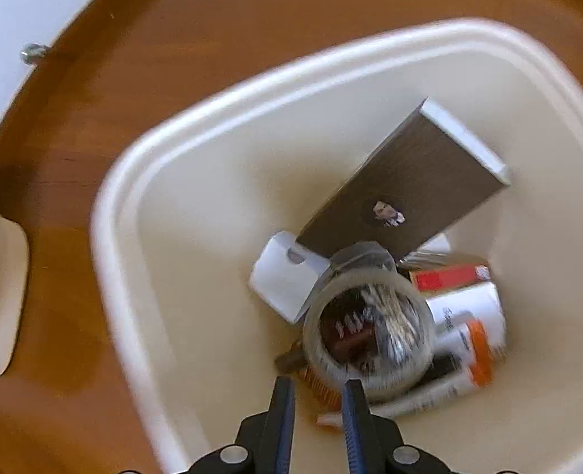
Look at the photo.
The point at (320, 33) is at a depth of 19 inches.
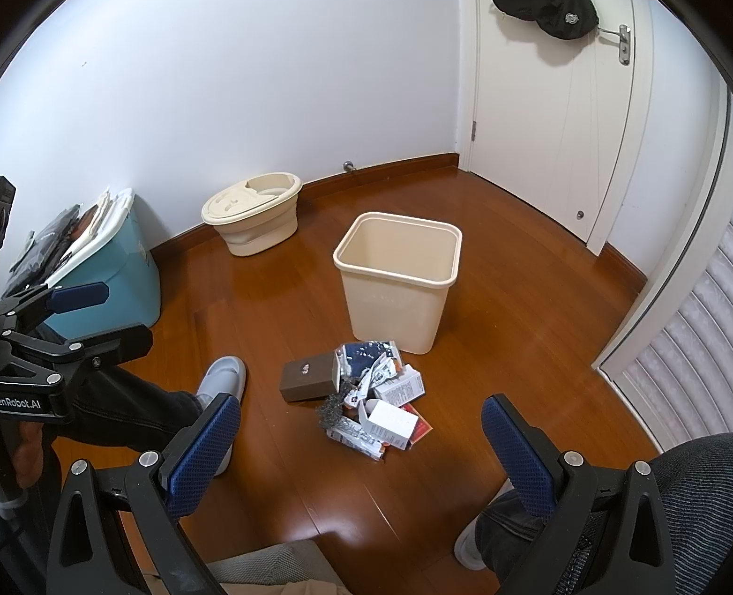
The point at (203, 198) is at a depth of 39 inches.
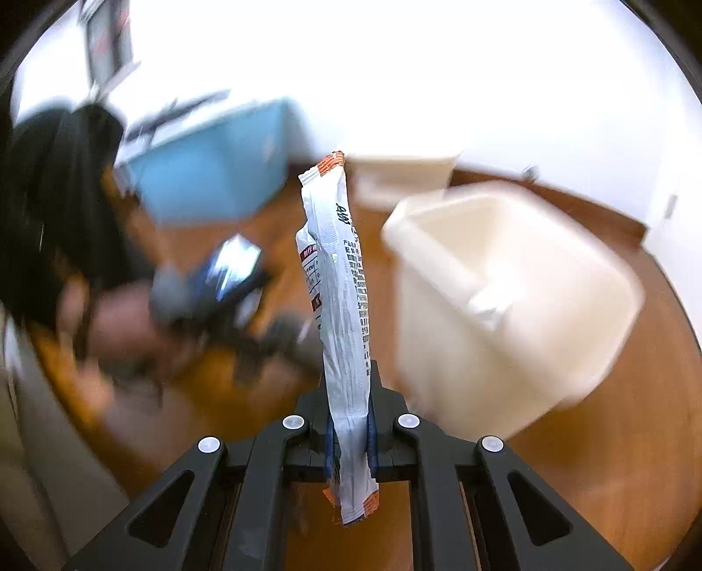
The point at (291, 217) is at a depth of 32 inches.
